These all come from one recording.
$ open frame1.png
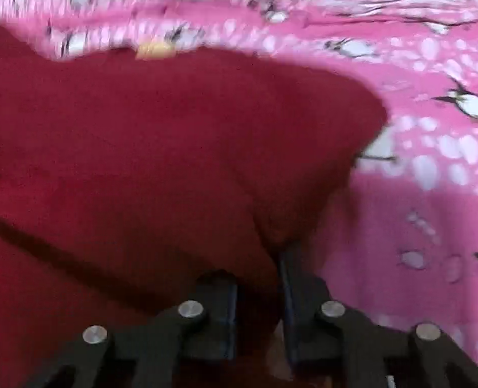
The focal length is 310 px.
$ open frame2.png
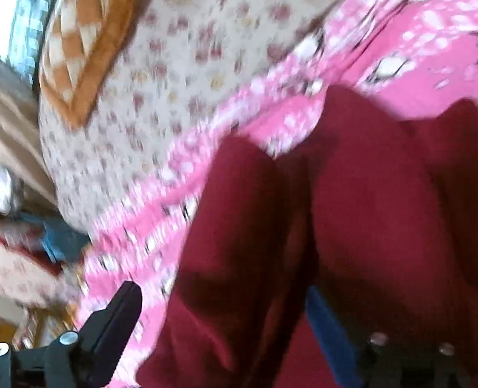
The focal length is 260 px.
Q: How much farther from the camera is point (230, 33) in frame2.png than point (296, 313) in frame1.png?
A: 239mm
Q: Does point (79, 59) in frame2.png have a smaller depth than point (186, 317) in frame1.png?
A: nope
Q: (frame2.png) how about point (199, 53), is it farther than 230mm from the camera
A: yep
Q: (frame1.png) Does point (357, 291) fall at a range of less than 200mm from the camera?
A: yep
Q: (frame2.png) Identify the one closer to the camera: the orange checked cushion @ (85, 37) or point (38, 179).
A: the orange checked cushion @ (85, 37)
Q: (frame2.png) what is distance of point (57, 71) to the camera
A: 444mm
